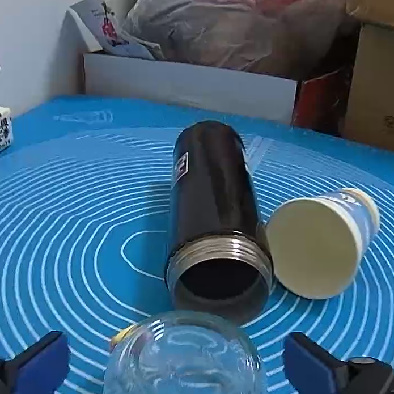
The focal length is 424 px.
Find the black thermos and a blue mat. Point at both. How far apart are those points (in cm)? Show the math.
Black thermos: pixel (213, 218), depth ~ 25.0 cm
Blue mat: pixel (3, 263), depth ~ 30.1 cm
Gap in the image plane ~ 15.8 cm
Depth gap = 30.1 - 25.0 = 5.1 cm
Straight-line distance = sqrt(gap in the image plane**2 + depth gap**2) = sqrt(15.8**2 + 5.1**2) = 16.6 cm
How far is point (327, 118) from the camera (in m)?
0.646
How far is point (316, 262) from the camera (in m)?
0.268
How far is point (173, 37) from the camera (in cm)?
61.8
